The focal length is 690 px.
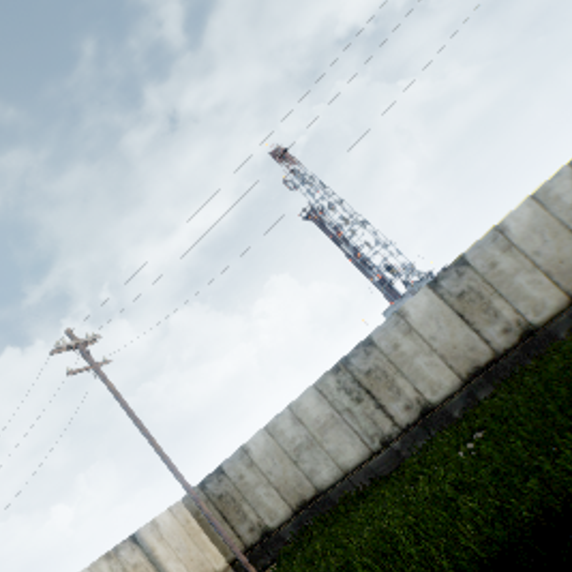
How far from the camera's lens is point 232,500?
80.6 feet

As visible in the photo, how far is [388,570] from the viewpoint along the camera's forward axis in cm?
1021

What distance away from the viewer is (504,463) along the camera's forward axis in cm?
1224

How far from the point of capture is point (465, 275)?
69.8ft

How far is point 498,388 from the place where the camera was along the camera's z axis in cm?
1995

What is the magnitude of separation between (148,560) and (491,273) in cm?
1398

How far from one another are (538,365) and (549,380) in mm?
1879

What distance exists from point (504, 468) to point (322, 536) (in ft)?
30.3

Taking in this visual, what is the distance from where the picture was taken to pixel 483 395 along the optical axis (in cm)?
2135

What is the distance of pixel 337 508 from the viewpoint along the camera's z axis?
874 inches

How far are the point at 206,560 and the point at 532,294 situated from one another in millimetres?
13940

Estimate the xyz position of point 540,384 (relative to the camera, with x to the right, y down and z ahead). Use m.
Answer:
(5.27, 2.14, 15.78)

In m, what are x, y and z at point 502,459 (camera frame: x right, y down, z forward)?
(3.63, 3.04, 12.69)

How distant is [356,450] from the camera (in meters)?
22.8

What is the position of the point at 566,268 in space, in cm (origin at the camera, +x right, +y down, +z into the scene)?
(743, -42, 2038)

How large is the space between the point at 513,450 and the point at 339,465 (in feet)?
35.9

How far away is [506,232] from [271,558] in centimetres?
1337

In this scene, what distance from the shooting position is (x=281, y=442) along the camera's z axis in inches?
934
